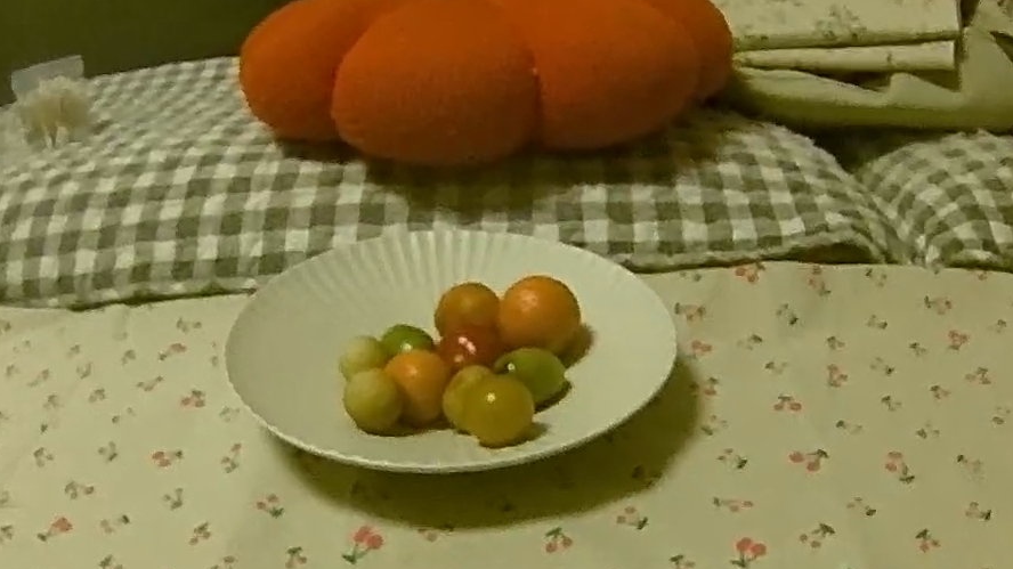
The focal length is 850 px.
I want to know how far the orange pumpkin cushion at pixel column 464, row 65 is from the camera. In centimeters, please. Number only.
47.3
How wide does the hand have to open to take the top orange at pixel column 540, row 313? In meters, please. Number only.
0.039
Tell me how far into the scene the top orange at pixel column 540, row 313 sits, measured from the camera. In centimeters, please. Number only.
39.1
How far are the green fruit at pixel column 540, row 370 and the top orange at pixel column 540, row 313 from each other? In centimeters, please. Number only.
3.3
